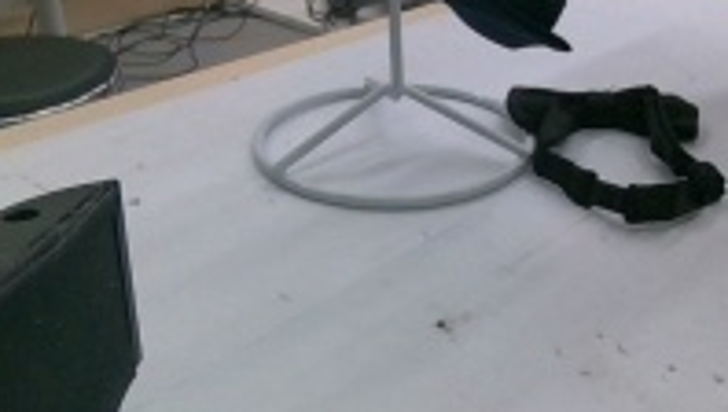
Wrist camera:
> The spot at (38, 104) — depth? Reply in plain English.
The camera is 1087 millimetres from the spot at (38, 104).
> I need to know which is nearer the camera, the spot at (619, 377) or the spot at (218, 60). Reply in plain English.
The spot at (619, 377) is in front.
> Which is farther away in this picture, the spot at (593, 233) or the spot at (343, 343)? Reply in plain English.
The farther one is the spot at (593, 233).
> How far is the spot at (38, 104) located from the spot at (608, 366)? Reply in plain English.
My estimate is 995 millimetres.
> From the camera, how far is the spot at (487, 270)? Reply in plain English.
Roughly 299 millimetres from the viewpoint.
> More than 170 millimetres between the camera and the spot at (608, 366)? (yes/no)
Yes.
